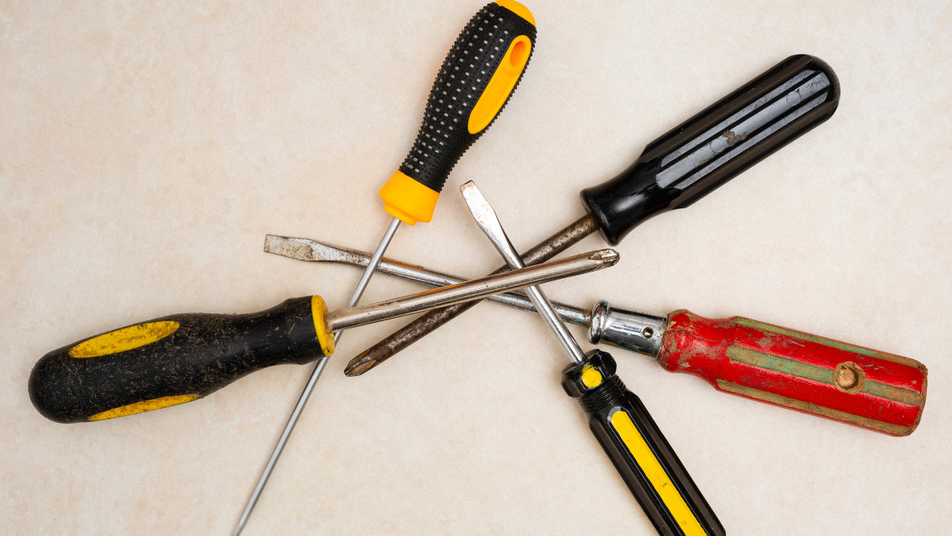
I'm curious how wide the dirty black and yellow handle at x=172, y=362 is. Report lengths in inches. 1.1 in
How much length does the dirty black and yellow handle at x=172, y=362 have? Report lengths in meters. 0.097 m
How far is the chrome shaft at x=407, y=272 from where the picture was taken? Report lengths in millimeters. 249 mm
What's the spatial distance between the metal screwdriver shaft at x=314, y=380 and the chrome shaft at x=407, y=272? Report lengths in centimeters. 5.2 cm
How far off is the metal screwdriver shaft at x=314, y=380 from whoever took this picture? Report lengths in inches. 9.8 in
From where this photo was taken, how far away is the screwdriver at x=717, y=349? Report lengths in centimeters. 23.3 cm
